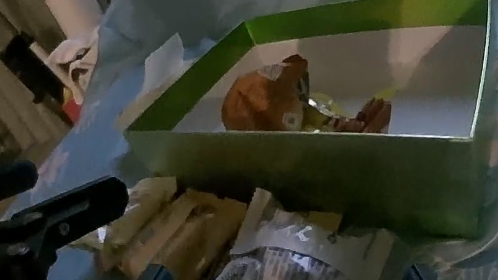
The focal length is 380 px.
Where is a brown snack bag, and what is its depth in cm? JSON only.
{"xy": [266, 100], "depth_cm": 28.1}
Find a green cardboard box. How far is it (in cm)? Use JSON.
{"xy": [416, 177], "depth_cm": 17.5}
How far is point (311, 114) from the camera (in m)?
0.294
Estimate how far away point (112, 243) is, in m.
0.253
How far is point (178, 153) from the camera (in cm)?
26.7
